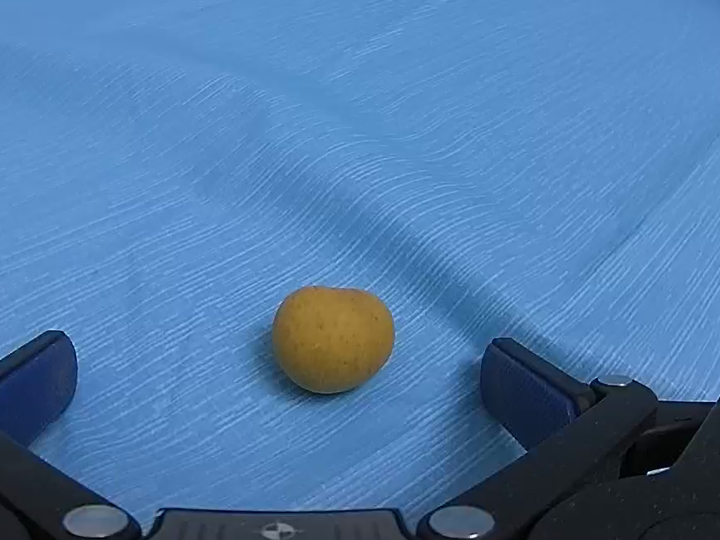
In terms of distance to the camera, between the yellow fruit seen at (334, 337) and the blue cloth the larger belongs to the blue cloth.
In reality, the yellow fruit seen at (334, 337) is 27 mm wide.
